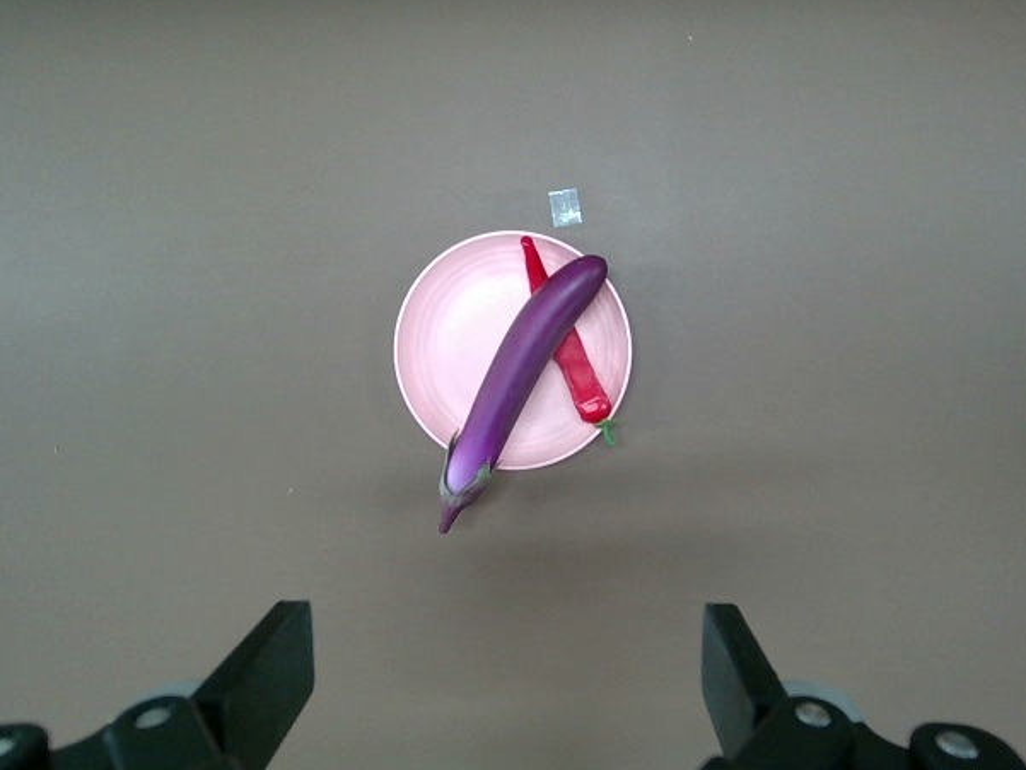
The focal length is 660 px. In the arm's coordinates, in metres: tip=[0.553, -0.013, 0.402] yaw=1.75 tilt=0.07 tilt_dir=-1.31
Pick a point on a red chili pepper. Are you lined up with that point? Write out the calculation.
Red chili pepper: pixel (586, 390)
Where the gripper would land: (571, 401)
Offset right in the image: about 0.012 m
Offset up in the image: about 0.009 m
Image right, in the arm's axes = (cos(yaw), sin(yaw)) = (cos(1.75), sin(1.75)) = (-0.178, 0.984)
Image up, in the arm's axes = (-sin(yaw), cos(yaw)) = (-0.984, -0.178)
Move = offset right * image right + offset up * image up = 0.012 * (-0.178, 0.984) + 0.009 * (-0.984, -0.178) = (-0.011, 0.010) m
Goal = tip + move = (0.553, -0.013) + (-0.011, 0.010) = (0.542, -0.003) m
Length of the move = sqrt((-0.011)^2 + 0.010^2) = 0.015 m
Lined up (within 0.02 m)? 0.015 < 0.02, so yes
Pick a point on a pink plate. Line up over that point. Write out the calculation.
Pink plate: pixel (461, 304)
Where the gripper would land: (571, 401)
Offset right in the image: about -0.094 m
Offset up in the image: about 0.079 m
Image right, in the arm's axes = (cos(yaw), sin(yaw)) = (cos(1.75), sin(1.75)) = (-0.178, 0.984)
Image up, in the arm's axes = (-sin(yaw), cos(yaw)) = (-0.984, -0.178)
Move = offset right * image right + offset up * image up = -0.094 * (-0.178, 0.984) + 0.079 * (-0.984, -0.178) = (-0.061, -0.107) m
Goal = tip + move = (0.553, -0.013) + (-0.061, -0.107) = (0.492, -0.120) m
Length of the move = sqrt((-0.061)^2 + (-0.107)^2) = 0.123 m
Lined up before moving (within 0.02 m)? 0.123 >= 0.02, so no
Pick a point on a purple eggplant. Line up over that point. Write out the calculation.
Purple eggplant: pixel (552, 309)
Where the gripper would land: (571, 401)
Offset right in the image: about -0.013 m
Offset up in the image: about 0.074 m
Image right, in the arm's axes = (cos(yaw), sin(yaw)) = (cos(1.75), sin(1.75)) = (-0.178, 0.984)
Image up, in the arm's axes = (-sin(yaw), cos(yaw)) = (-0.984, -0.178)
Move = offset right * image right + offset up * image up = -0.013 * (-0.178, 0.984) + 0.074 * (-0.984, -0.178) = (-0.071, -0.026) m
Goal = tip + move = (0.553, -0.013) + (-0.071, -0.026) = (0.482, -0.039) m
Length of the move = sqrt((-0.071)^2 + (-0.026)^2) = 0.076 m
Lined up before moving (within 0.02 m)? 0.076 >= 0.02, so no
